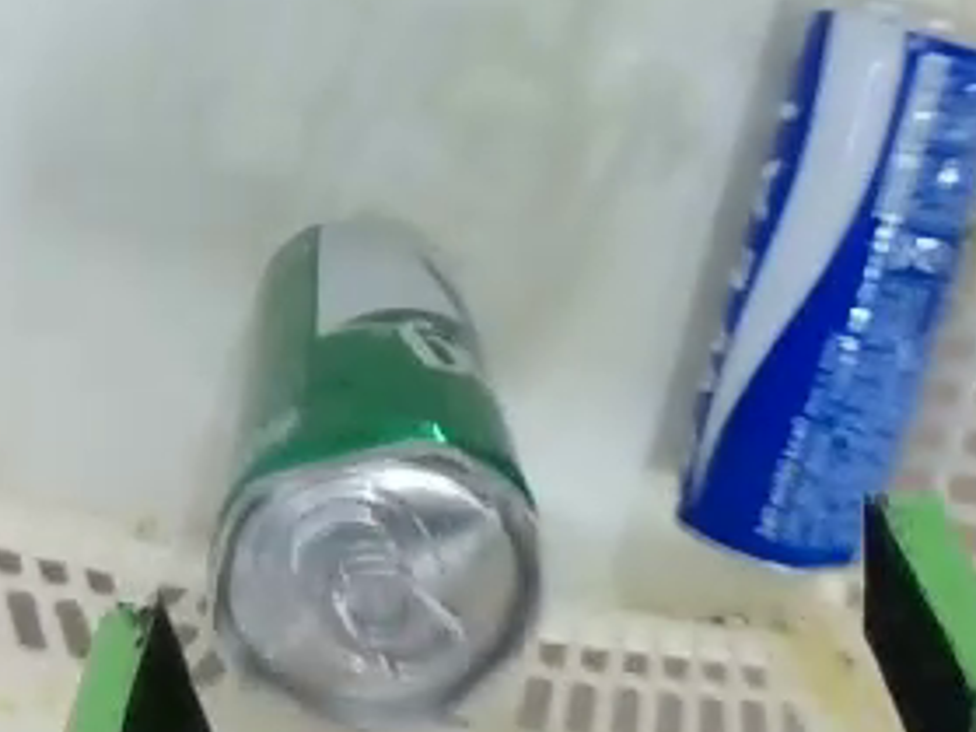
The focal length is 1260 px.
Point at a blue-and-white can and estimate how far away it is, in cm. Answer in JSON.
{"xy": [858, 278], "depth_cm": 27.8}
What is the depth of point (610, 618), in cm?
33.1
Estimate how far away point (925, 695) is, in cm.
11.6
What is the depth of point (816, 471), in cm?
28.6
